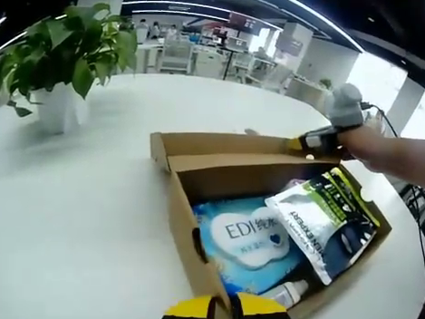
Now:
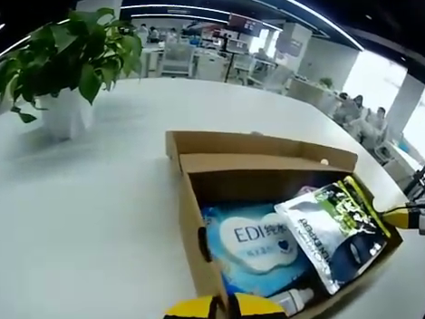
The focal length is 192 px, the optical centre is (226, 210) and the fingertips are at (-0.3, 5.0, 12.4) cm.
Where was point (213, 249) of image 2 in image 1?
[206, 247]
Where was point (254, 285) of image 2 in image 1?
[249, 281]
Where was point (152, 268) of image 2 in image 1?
[145, 266]
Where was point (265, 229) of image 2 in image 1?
[256, 224]
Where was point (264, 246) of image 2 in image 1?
[256, 241]
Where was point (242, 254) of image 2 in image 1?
[235, 250]
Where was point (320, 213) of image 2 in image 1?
[310, 205]
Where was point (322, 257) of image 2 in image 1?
[315, 248]
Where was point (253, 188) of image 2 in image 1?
[243, 183]
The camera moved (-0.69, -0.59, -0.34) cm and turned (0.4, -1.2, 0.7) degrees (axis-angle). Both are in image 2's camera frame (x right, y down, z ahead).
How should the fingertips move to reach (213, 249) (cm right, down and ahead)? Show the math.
Same point in image 1: (206, 247)
Lens distortion: small
Without the rotation = (206, 247) rotated by (-0.4, 1.2, -0.7) degrees = (210, 249)
Shift in x = 210 - 213 = -3 px, too small to triangulate
Estimated depth: about 18.9 cm
Right of the camera = (x - centre x) * depth / focal length = (213 - 226) * 18.9 / 192 = -1.3 cm
Down from the camera = (y - centre y) * depth / focal length = (249 - 210) * 18.9 / 192 = 3.8 cm
From the fingertips = (right, down, depth) - fingertips = (-1.3, 3.8, 18.9) - (-0.3, 5.0, 12.4) = (-1.0, -1.2, 6.5) cm
If I closed now, would that point be between the fingertips? no
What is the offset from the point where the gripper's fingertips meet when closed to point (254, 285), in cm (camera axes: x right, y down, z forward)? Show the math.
Same point in image 1: (249, 281)
Lens distortion: small
Without the rotation = (249, 281) rotated by (-0.4, 1.2, -0.7) degrees = (254, 282)
Shift in y = 282 - 285 = -3 px, too small to triangulate
Estimated depth: about 18.1 cm
Right of the camera: about 2.8 cm
Down from the camera: about 7.5 cm
From the fingertips = (right, down, depth) - fingertips = (2.8, 7.5, 18.1) - (-0.3, 5.0, 12.4) = (3.1, 2.5, 5.7) cm
If I closed now, would that point be between the fingertips? no
